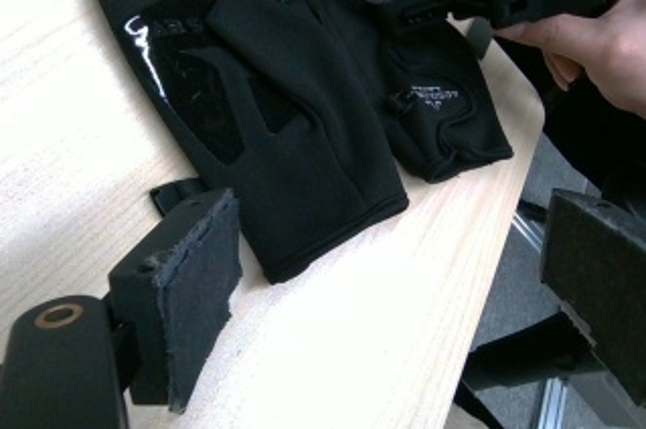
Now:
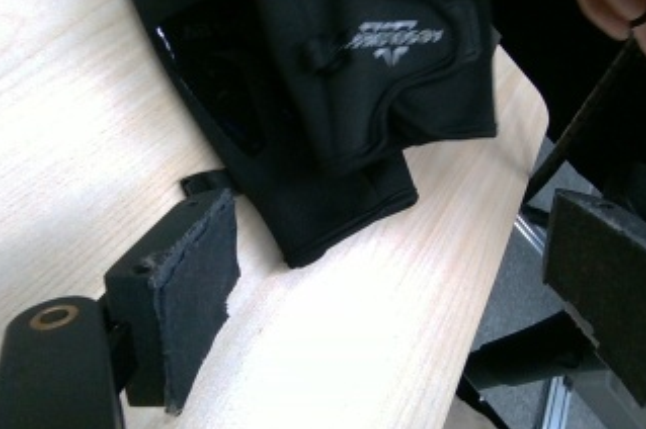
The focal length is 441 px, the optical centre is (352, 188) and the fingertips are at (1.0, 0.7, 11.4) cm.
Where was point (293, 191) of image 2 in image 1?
[273, 201]
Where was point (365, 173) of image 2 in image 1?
[352, 180]
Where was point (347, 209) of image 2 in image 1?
[333, 218]
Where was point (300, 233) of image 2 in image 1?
[282, 246]
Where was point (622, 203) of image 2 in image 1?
[620, 202]
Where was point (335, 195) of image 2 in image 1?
[319, 203]
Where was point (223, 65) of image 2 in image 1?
[197, 65]
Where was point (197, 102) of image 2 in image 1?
[168, 105]
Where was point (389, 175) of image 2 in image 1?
[377, 181]
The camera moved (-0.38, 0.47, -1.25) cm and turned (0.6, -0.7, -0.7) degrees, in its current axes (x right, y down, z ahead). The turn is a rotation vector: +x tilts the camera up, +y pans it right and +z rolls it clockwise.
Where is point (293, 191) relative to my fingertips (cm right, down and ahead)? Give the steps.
In image 1: (273, 201)
Lens distortion: small
With the camera's turn undone = (273, 201) rotated by (-0.6, 0.7, 0.7) degrees = (278, 205)
Parallax in x = 278 - 293 = -15 px
Pixels from centre = 278 - 352 = -74 px
Depth = (focal length * move right - pixels from centre * move ahead) / parallax = (441 * (-0.38) - (-74) * (-1.25)) / (-15) = (-167.58 - 92.5) / (-15) = -260.08 / (-15) = 17.3 cm
Right of the camera = (x - centre x) * depth / focal length = (293 - 352) * 17.3 / 441 = -2.3 cm
Down from the camera = (y - centre y) * depth / focal length = (191 - 188) * 17.3 / 441 = 0.1 cm
Offset = (right, down, depth) - fingertips = (-2.3, 0.1, 17.3) - (1.0, 0.7, 11.4) = (-3.3, -0.6, 5.9) cm
Between the fingers? no
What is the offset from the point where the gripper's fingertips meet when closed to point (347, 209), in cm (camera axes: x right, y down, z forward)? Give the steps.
In image 1: (333, 218)
Lens distortion: small
With the camera's turn undone = (333, 218) rotated by (-0.6, 0.7, 0.7) degrees = (338, 222)
Parallax in y = 222 - 209 = 13 px
Pixels from centre = 222 - 188 = 34 px
Depth = (focal length * move down - pixels from centre * move ahead) / parallax = (441 * 0.47 - 34 * (-1.25)) / 13 = (207.27 - (-42.5)) / 13 = 249.77 / 13 = 19.2 cm
Right of the camera = (x - centre x) * depth / focal length = (347 - 352) * 19.2 / 441 = -0.2 cm
Down from the camera = (y - centre y) * depth / focal length = (209 - 188) * 19.2 / 441 = 0.9 cm
Offset = (right, down, depth) - fingertips = (-0.2, 0.9, 19.2) - (1.0, 0.7, 11.4) = (-1.2, 0.2, 7.8) cm
Between the fingers? no
